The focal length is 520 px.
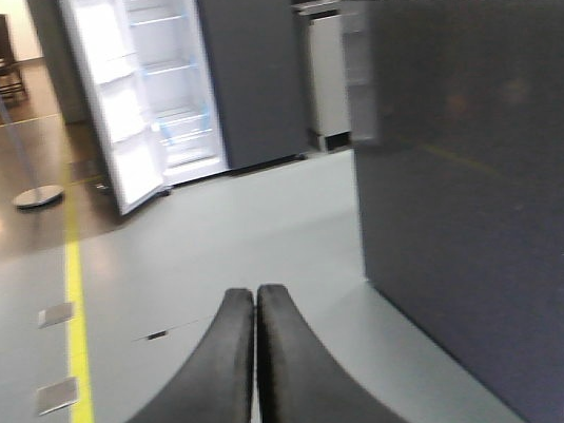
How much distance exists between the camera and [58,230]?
2.48 metres

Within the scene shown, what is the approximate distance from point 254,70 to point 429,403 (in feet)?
6.15

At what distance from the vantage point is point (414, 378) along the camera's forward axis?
4.470ft

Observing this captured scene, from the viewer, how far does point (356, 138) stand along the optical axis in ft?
5.00

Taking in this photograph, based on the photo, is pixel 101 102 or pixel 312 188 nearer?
pixel 101 102

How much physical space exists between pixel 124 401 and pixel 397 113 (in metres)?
1.03

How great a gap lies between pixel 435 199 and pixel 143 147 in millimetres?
1642

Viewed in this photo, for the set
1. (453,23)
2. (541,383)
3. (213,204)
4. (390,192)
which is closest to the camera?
(453,23)

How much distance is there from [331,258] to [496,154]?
946 millimetres

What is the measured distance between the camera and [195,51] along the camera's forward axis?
2.65 meters

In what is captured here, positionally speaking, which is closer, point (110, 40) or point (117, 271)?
point (117, 271)

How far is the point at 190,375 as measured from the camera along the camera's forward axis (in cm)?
8.2

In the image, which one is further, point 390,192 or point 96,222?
point 96,222

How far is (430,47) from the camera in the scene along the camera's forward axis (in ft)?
3.61

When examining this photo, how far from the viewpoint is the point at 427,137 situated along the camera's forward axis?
122.1cm

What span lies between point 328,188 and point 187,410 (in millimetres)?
2435

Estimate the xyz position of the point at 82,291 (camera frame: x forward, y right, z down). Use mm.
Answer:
(1938, -746, 300)

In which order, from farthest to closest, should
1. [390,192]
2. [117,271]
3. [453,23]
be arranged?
[117,271] > [390,192] > [453,23]

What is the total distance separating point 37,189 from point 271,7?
1.63m

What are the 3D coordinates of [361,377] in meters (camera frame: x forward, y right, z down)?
(1.389, 0.203, 0.427)

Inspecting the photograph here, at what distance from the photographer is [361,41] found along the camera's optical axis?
4.355ft

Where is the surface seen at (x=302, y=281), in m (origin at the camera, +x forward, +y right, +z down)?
(1.810, 0.068, 0.239)

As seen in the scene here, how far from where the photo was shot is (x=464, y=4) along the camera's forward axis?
0.98 m
